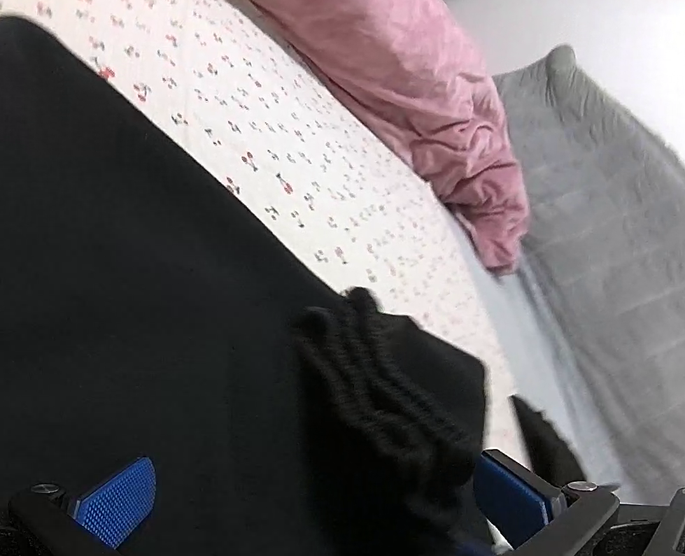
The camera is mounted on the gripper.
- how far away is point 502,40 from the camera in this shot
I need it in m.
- That's 2.063 meters.
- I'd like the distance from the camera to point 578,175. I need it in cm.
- About 147.3 centimeters from the camera.
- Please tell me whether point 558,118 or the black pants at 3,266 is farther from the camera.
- It's point 558,118.
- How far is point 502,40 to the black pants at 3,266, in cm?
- I get 234.3 centimeters.
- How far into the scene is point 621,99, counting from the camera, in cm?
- It's about 160.6 centimeters away.
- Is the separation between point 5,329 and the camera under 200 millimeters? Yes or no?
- yes
